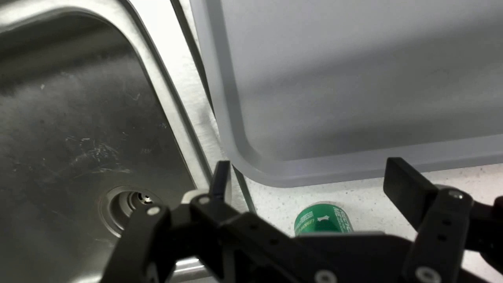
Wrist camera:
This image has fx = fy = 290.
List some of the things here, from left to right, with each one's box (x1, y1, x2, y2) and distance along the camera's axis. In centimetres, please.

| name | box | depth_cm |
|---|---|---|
| stainless steel sink | [0, 0, 210, 283] | 41.3 |
| gray plastic tray | [191, 0, 503, 187] | 24.6 |
| green can | [294, 202, 353, 236] | 27.0 |

